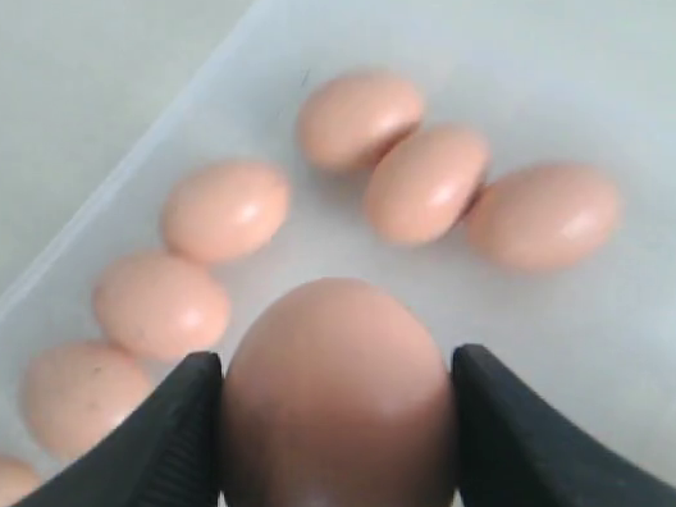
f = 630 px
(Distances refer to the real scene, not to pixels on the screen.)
distance from point [636, 428] to point [59, 115] is roughly 32.5 centimeters
The estimated distance from point [603, 10] to point [150, 278] is 27.4 centimeters.
The distance between the lens and point [488, 330] is 28.4 centimeters.
From where the picture was taken, point [49, 361] is about 25.3 centimeters away.
The direct distance between point [488, 330] and point [261, 466] works out to 20.2 centimeters.
